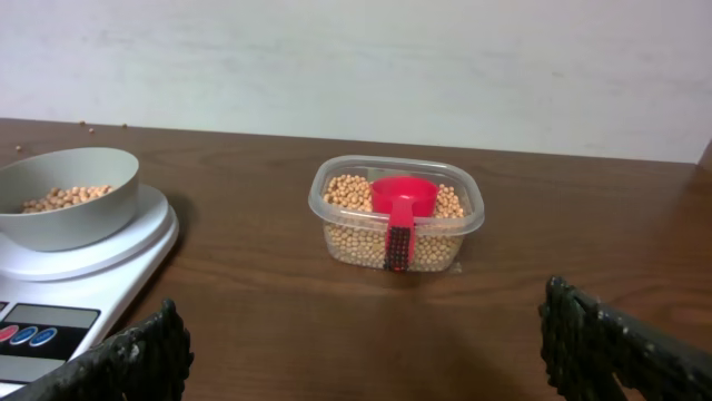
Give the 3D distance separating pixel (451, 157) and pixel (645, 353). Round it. 53 centimeters.
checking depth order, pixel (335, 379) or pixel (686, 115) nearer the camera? Pixel (335, 379).
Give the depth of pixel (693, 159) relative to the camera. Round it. 59 centimeters.
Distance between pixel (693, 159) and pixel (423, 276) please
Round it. 57 centimeters.
